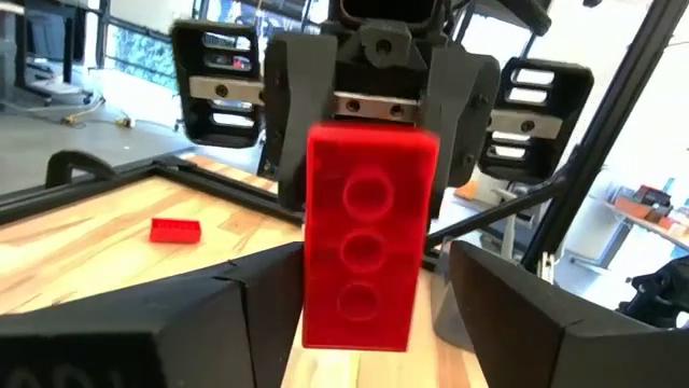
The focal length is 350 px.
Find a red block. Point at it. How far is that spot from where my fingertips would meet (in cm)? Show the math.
Where the fingertips would meet: pixel (380, 258), depth: about 11.0 cm
Red block: pixel (369, 160), depth: about 9.0 cm
Ahead = object depth - fingertip depth = 9.0 - 11.0 = -2.0 cm
Right of the fingertips: about -0.5 cm
Down from the fingertips: about -2.9 cm
Total distance = sqrt(ahead^2 + right^2 + down^2) = sqrt((-2.0)^2 + (-0.5)^2 + (-2.9)^2) = 3.6 cm
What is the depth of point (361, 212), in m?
0.10
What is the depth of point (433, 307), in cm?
52.4
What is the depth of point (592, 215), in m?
3.57
